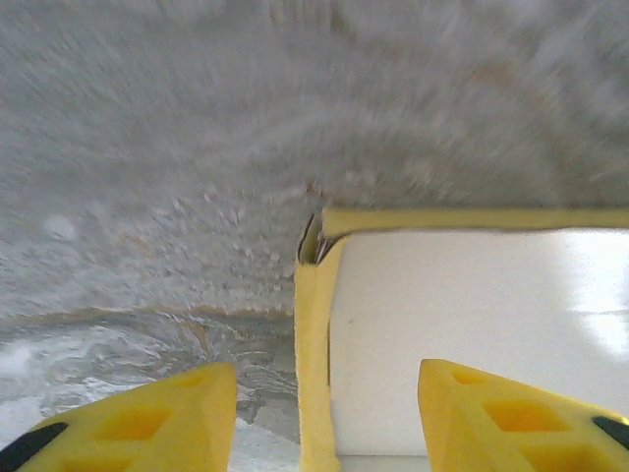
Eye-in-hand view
does point (327, 112) sit closer to the lens than point (558, 384) does -> yes
Measured from the camera, is point (234, 224) farther than point (53, 335)? -> no
How far does point (224, 209) lie from the point of view of this shot in mm? -> Roughly 132 mm from the viewpoint.
So how far away from us is point (193, 390) in this picture in mm? -> Roughly 75 mm from the viewpoint.
How far from point (224, 209) is point (53, 335) in mm? -> 99 mm
How far into the scene is point (84, 312), counting from the camera in mm? -> Looks like 154 mm.
I want to know how far point (558, 384) is from point (327, 112). (in mm) -> About 149 mm, straight-line.
